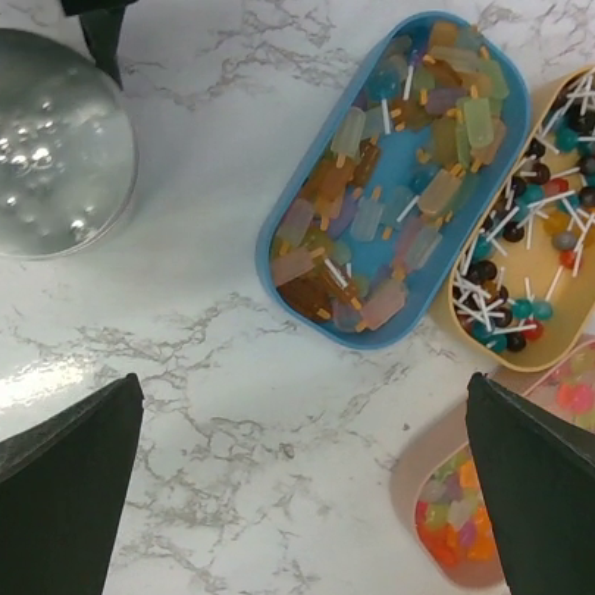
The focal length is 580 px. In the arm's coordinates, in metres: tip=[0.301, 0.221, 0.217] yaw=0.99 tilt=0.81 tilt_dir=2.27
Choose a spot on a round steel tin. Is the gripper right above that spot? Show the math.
Round steel tin: pixel (12, 147)
Where the gripper would land: (209, 319)
Gap right in the image ≈ -0.082 m
Gap up in the image ≈ 0.076 m
Image right, in the arm's axes = (cos(yaw), sin(yaw)) = (cos(0.99), sin(0.99)) = (0.549, 0.836)
Image up, in the arm's axes = (-sin(yaw), cos(yaw)) = (-0.836, 0.549)
Move = gap right × image right + gap up × image up = -0.082 × (0.549, 0.836) + 0.076 × (-0.836, 0.549) = (-0.109, -0.027) m
Target = tip + move = (0.301, 0.221) + (-0.109, -0.027) = (0.192, 0.194) m
Distance to move = √((-0.109)² + (-0.027)²) = 0.112 m
Lined up (within 0.02 m)? 0.112 ≥ 0.02, so no
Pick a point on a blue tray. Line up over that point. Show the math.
Blue tray: pixel (392, 182)
Where the gripper would land: (209, 319)
Gap right in the image ≈ 0.112 m
Gap up in the image ≈ 0.082 m
Image right, in the arm's axes = (cos(yaw), sin(yaw)) = (cos(0.99), sin(0.99)) = (0.549, 0.836)
Image up, in the arm's axes = (-sin(yaw), cos(yaw)) = (-0.836, 0.549)
Move = gap right × image right + gap up × image up = 0.112 × (0.549, 0.836) + 0.082 × (-0.836, 0.549) = (-0.007, 0.139) m
Target = tip + move = (0.301, 0.221) + (-0.007, 0.139) = (0.294, 0.360) m
Distance to move = √((-0.007)² + 0.139²) = 0.139 m
Lined up to begin with (within 0.02 m)? 0.139 ≥ 0.02, so no
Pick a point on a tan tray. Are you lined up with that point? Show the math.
Tan tray: pixel (563, 213)
Where the gripper would land: (209, 319)
Gap right in the image ≈ 0.231 m
Gap up in the image ≈ 0.064 m
Image right, in the arm's axes = (cos(yaw), sin(yaw)) = (cos(0.99), sin(0.99)) = (0.549, 0.836)
Image up, in the arm's axes = (-sin(yaw), cos(yaw)) = (-0.836, 0.549)
Move = gap right × image right + gap up × image up = 0.231 × (0.549, 0.836) + 0.064 × (-0.836, 0.549) = (0.073, 0.228) m
Target = tip + move = (0.301, 0.221) + (0.073, 0.228) = (0.374, 0.449) m
Distance to move = √(0.073² + 0.228²) = 0.239 m
Lined up (within 0.02 m)? 0.239 ≥ 0.02, so no
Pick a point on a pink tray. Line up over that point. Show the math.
Pink tray: pixel (457, 514)
Where the gripper would land: (209, 319)
Gap right in the image ≈ 0.160 m
Gap up in the image ≈ -0.138 m
Image right, in the arm's axes = (cos(yaw), sin(yaw)) = (cos(0.99), sin(0.99)) = (0.549, 0.836)
Image up, in the arm's axes = (-sin(yaw), cos(yaw)) = (-0.836, 0.549)
Move = gap right × image right + gap up × image up = 0.160 × (0.549, 0.836) + (-0.138) × (-0.836, 0.549) = (0.203, 0.058) m
Target = tip + move = (0.301, 0.221) + (0.203, 0.058) = (0.504, 0.279) m
Distance to move = √(0.203² + 0.058²) = 0.211 m
Lined up to begin with (within 0.02 m)? 0.211 ≥ 0.02, so no
